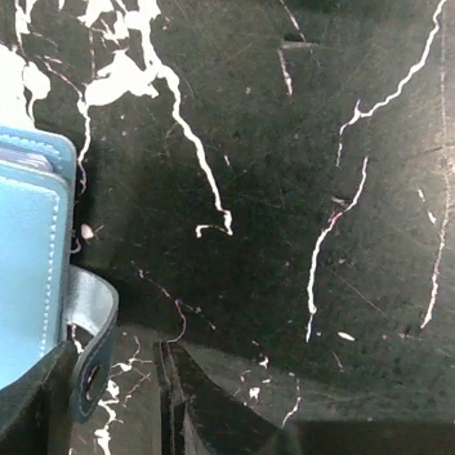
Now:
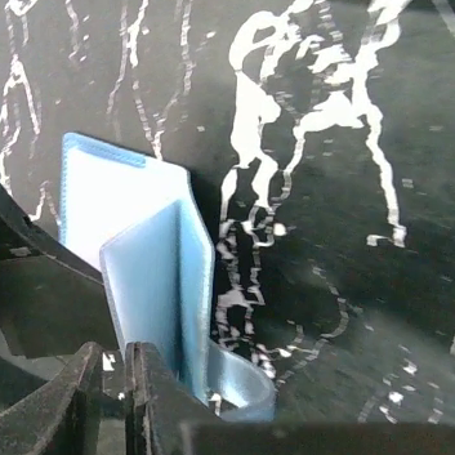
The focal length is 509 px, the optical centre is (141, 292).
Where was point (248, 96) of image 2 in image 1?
[2, 65]
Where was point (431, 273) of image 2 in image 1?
[269, 260]
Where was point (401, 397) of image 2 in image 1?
[258, 391]
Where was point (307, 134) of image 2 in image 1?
[92, 110]
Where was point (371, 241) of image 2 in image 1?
[198, 232]
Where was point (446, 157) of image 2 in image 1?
[265, 125]
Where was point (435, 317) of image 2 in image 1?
[282, 307]
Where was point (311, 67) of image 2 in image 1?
[82, 19]
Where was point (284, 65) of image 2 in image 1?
[41, 18]
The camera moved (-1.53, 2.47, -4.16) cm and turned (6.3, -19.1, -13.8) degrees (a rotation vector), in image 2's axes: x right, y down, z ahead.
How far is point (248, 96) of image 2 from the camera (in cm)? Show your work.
Match in image 1: (2, 65)
Lens distortion: small
Without the rotation = (2, 65) rotated by (-6.3, 19.1, 13.8) degrees = (224, 127)
Parallax in y = 127 - 96 = 31 px
Pixels from centre = 127 - 292 = -165 px
Depth = (focal length × move down - pixels from centre × move ahead) / parallax = (509 × 2.47 - (-165) × (-4.16)) / 31 = (1257.23 - 686.4) / 31 = 570.83 / 31 = 18.4 cm
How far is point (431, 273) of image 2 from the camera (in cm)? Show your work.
Match in image 1: (269, 260)
Lens distortion: small
Without the rotation = (269, 260) rotated by (-6.3, 19.1, 13.8) degrees = (471, 375)
Parallax in y = 375 - 273 = 102 px
Pixels from centre = 375 - 292 = 83 px
Depth = (focal length × move down - pixels from centre × move ahead) / parallax = (509 × 2.47 - 83 × (-4.16)) / 102 = (1257.23 - (-345.28)) / 102 = 1602.51 / 102 = 15.7 cm
